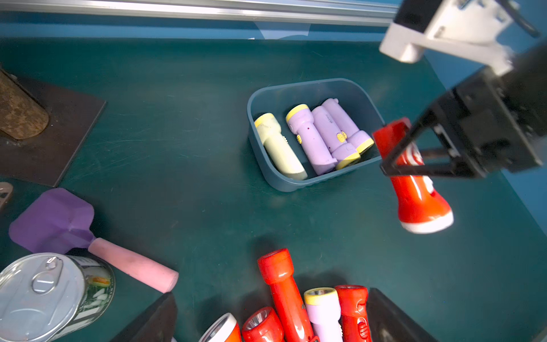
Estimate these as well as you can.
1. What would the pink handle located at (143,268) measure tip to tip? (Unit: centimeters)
10.3
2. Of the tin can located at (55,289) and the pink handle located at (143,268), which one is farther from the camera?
pink handle
